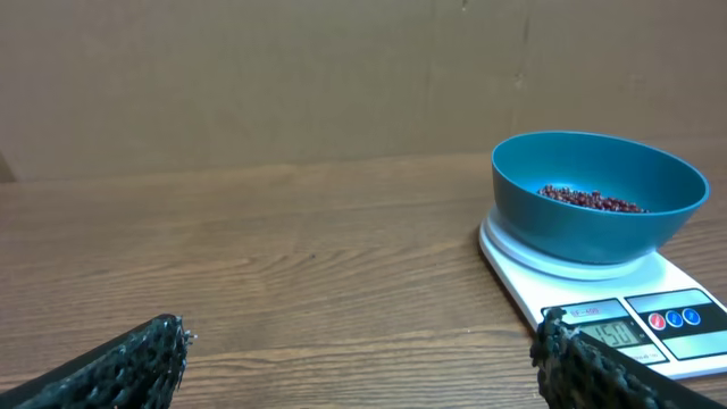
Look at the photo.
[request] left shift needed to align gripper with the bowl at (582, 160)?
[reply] no
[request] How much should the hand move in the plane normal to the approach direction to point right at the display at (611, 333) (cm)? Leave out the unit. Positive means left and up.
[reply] (-18.8, -13.7)
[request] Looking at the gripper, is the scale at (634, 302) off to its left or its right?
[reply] right
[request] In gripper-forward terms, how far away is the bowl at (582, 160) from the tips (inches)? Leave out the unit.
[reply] 12.3
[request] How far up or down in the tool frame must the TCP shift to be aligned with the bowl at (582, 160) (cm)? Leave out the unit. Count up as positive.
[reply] -6.0
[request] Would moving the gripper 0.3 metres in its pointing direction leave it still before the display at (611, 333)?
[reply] no
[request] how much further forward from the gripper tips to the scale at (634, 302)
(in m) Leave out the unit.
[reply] 0.163
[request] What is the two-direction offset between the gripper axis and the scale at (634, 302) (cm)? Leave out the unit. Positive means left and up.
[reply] (-22.0, -13.0)
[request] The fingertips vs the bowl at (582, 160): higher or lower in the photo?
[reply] lower
